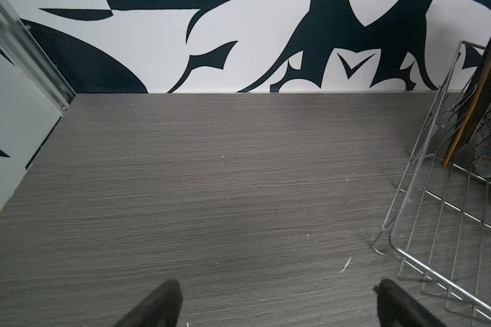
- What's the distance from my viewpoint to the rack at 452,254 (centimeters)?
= 27.0
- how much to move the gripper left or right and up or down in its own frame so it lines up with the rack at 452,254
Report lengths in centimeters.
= right 23.3, down 11.9
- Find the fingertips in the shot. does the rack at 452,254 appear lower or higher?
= higher
